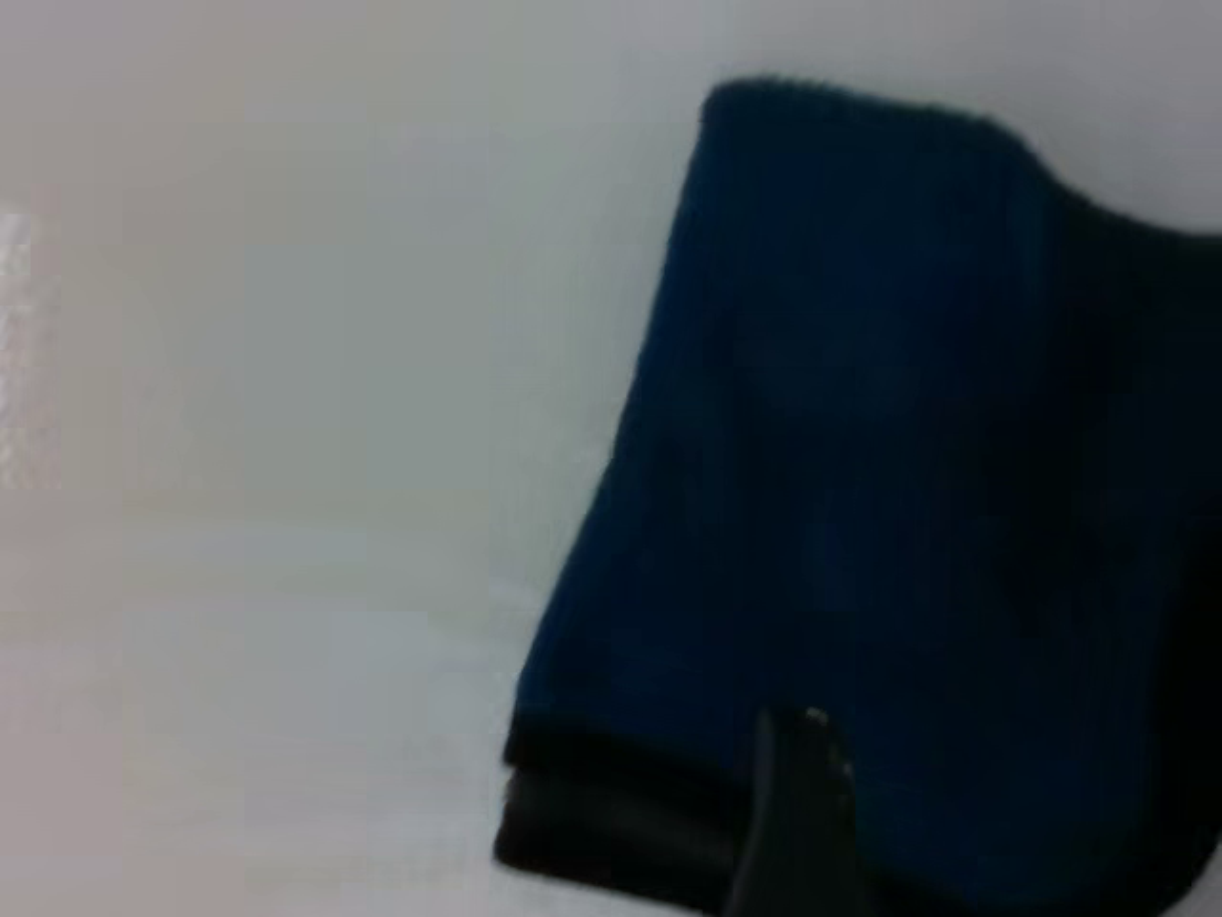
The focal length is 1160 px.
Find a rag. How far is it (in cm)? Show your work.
Position in the image: (898, 478)
Edges: (857, 819), (1000, 131)
Size in pixels = sqrt((1000 - 857)^2 + (819 - 131)^2) = 703 px
Physical size ≈ 10.4 cm
Depth = focal length * physical size / size in pixels = 1160 * 10.4 / 703 = 17.2 cm
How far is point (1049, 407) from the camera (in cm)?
17.4
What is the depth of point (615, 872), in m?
0.180
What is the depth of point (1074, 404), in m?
0.175
